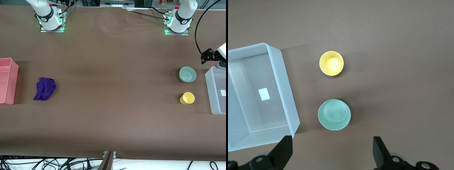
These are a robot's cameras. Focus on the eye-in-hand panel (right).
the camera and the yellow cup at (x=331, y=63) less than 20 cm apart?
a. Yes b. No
b
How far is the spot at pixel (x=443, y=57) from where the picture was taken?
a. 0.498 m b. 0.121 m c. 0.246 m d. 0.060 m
a
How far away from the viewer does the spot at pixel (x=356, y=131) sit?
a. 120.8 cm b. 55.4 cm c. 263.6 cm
b
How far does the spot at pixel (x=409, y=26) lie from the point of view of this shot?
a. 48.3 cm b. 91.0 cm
a
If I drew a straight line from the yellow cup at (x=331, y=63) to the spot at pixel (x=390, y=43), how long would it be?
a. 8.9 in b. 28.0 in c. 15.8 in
a
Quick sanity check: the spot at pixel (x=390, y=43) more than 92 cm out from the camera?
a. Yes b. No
b
